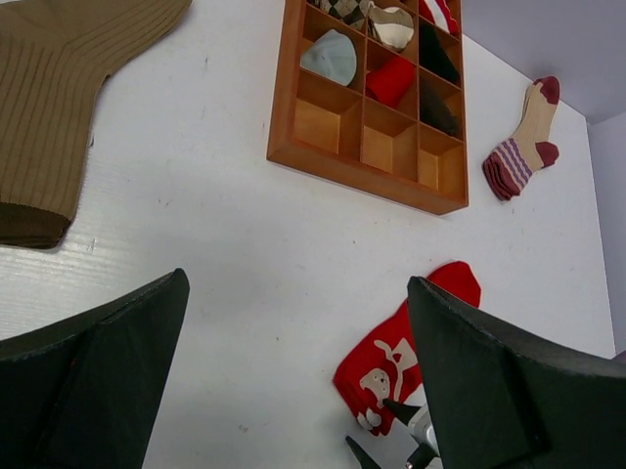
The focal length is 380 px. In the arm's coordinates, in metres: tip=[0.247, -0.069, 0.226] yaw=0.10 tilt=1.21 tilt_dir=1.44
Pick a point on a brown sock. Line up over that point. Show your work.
Brown sock: pixel (62, 46)
Where the gripper would land: (175, 312)
Error right in the picture ≈ -0.118 m
Error up in the picture ≈ 0.213 m
Picture right, in the arm's axes = (cos(yaw), sin(yaw)) = (cos(0.10), sin(0.10)) = (0.995, 0.100)
Picture up, in the arm's axes = (-sin(yaw), cos(yaw)) = (-0.100, 0.995)
Move = error right · picture right + error up · picture up = -0.118 · (0.995, 0.100) + 0.213 · (-0.100, 0.995) = (-0.139, 0.200) m
Target = tip + move = (0.247, -0.069) + (-0.139, 0.200) = (0.108, 0.131) m
Length of the move = √((-0.139)² + 0.200²) = 0.244 m
Already lined up (within 0.02 m)? 0.244 ≥ 0.02, so no
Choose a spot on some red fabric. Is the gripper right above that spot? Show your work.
Red fabric: pixel (385, 352)
Where the gripper would land: (175, 312)
Error right in the picture ≈ 0.225 m
Error up in the picture ≈ -0.032 m
Picture right, in the arm's axes = (cos(yaw), sin(yaw)) = (cos(0.10), sin(0.10)) = (0.995, 0.100)
Picture up, in the arm's axes = (-sin(yaw), cos(yaw)) = (-0.100, 0.995)
Move = error right · picture right + error up · picture up = 0.225 · (0.995, 0.100) + (-0.032) · (-0.100, 0.995) = (0.227, -0.009) m
Target = tip + move = (0.247, -0.069) + (0.227, -0.009) = (0.474, -0.078) m
Length of the move = √(0.227² + (-0.009)²) = 0.227 m
Lined up (within 0.02 m)? 0.227 ≥ 0.02, so no
